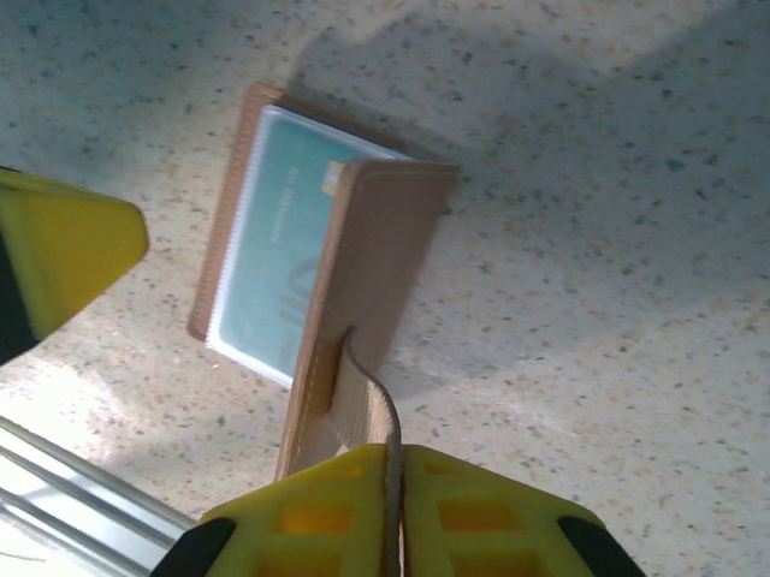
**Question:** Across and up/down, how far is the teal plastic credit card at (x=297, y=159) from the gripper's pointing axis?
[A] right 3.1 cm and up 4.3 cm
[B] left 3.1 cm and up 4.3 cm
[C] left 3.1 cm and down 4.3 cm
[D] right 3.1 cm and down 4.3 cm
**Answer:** B

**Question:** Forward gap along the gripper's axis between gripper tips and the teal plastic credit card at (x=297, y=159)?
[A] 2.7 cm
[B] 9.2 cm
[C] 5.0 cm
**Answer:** B

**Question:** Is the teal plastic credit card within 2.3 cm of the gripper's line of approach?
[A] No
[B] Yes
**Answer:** A

